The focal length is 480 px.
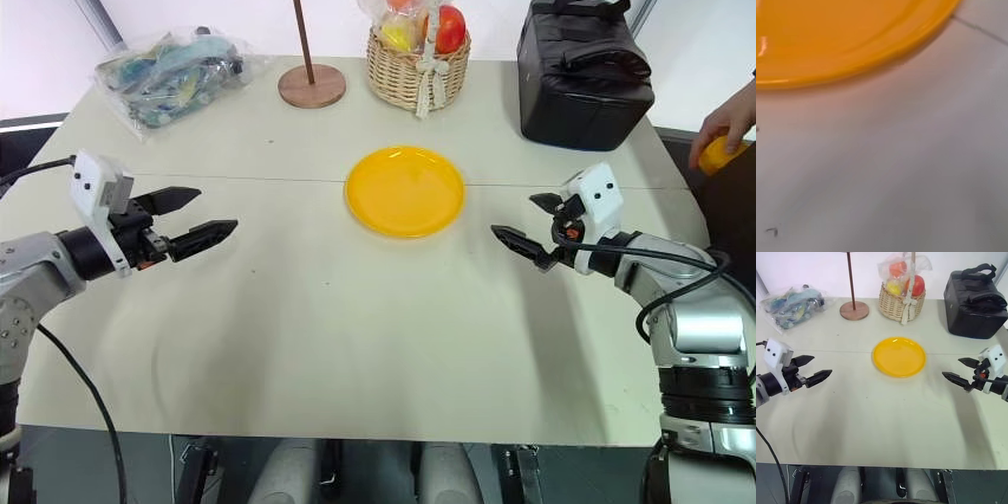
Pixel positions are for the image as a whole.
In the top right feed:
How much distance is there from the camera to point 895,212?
0.180 metres

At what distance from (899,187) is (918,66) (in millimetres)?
71

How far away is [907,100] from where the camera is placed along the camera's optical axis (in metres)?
0.219

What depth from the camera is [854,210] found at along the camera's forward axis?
0.587ft

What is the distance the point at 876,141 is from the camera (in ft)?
0.660

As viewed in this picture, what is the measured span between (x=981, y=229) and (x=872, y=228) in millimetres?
38

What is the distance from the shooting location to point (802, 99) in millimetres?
211

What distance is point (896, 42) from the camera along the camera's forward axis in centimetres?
22.6

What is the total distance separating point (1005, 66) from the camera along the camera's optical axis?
0.241m

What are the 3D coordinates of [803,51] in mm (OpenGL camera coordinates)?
(-38, 36, -226)

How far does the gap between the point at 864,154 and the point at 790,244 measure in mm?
49

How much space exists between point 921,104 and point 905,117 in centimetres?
1.1

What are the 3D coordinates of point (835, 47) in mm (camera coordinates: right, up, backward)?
(-23, 38, -228)

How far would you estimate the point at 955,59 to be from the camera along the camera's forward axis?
0.790ft

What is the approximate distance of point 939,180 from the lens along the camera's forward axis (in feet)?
0.625

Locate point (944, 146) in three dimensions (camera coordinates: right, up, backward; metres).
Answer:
(0.025, -0.009, -0.202)
